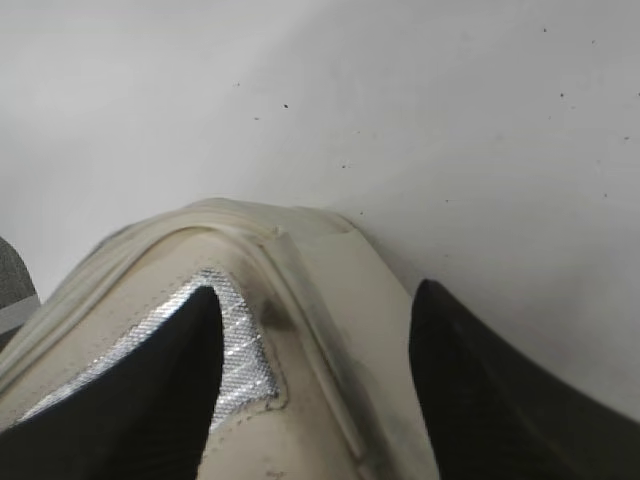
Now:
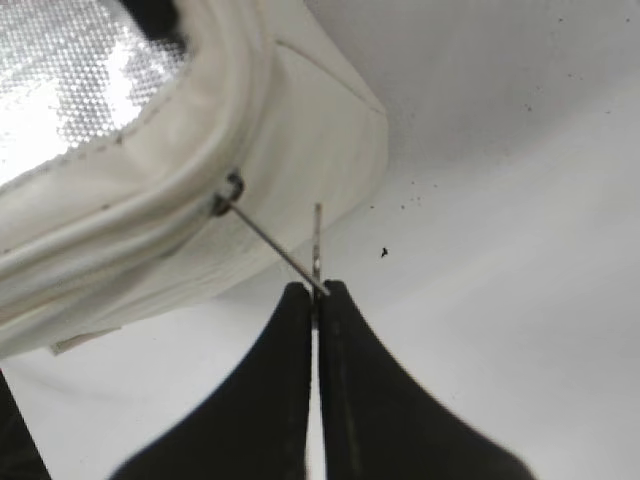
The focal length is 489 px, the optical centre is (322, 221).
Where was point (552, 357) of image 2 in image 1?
out of view
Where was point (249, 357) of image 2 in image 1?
on the gripper
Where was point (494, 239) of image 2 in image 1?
out of view
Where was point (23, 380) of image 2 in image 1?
out of view
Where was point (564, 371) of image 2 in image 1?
out of view
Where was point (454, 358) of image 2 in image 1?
out of view
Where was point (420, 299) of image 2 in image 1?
out of view
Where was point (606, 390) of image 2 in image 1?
out of view
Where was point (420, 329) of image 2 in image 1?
out of view
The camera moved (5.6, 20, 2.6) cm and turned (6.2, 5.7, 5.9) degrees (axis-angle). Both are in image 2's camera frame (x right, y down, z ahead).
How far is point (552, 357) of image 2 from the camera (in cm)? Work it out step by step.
In image 1: out of view, so can't triangulate
Depth ≈ 18.7 cm
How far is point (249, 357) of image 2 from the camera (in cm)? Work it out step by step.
In image 1: it moves with the camera, so can't triangulate
Depth ≈ 8.6 cm
